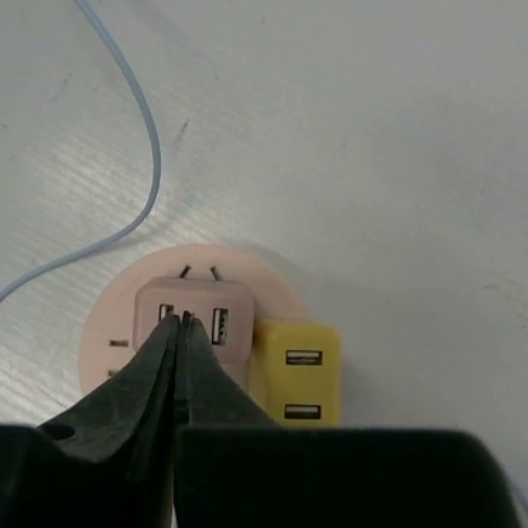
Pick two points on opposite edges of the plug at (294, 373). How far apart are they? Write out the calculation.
Real span ~ 3.0 cm
Opposite edges: (250, 373), (339, 373)
Span in the image = 339 - 250 = 89 px
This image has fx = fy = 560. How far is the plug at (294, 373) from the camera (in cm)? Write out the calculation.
Depth = focal length * real span / span in the image = 560 * 3.0 / 89 = 18.9 cm
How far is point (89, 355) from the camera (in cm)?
23.4
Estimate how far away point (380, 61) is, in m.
0.270
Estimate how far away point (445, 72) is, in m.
0.268
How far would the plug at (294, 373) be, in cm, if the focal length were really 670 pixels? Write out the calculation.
Depth = focal length * real span / span in the image = 670 * 3.0 / 89 = 22.6 cm
